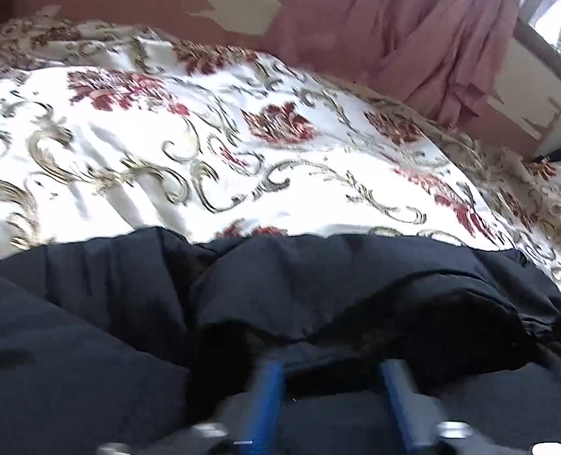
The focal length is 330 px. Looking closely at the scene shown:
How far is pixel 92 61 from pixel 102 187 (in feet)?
1.758

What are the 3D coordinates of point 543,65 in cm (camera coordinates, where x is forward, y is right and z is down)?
(78.0, 86.2, -63.1)

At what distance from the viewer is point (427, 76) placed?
0.847 metres

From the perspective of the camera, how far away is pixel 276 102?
594 millimetres

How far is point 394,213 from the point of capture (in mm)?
291

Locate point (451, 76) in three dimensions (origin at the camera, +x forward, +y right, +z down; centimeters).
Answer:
(82.0, 47.8, -47.7)

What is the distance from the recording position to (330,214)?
29.0 cm

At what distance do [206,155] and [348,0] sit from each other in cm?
74.3

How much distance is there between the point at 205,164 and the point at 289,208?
0.354ft

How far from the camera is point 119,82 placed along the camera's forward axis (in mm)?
354

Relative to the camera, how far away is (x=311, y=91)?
26.03 inches

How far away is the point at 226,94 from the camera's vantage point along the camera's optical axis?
0.564 metres

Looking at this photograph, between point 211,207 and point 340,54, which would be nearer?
point 211,207

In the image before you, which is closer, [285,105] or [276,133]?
[276,133]

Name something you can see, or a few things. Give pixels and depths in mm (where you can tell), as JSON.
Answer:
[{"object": "large dark navy padded garment", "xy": [95, 340]}, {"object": "floral bedspread", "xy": [122, 153], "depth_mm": 281}]

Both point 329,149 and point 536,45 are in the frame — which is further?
point 536,45

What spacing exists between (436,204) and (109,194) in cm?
31.1

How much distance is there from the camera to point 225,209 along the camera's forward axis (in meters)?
0.325
